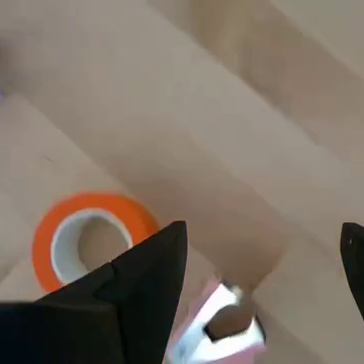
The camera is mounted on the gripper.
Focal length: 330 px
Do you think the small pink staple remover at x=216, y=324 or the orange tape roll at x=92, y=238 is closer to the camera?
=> The small pink staple remover.
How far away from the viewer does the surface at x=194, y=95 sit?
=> 19.8 centimetres.
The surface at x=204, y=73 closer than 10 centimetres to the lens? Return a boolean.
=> False
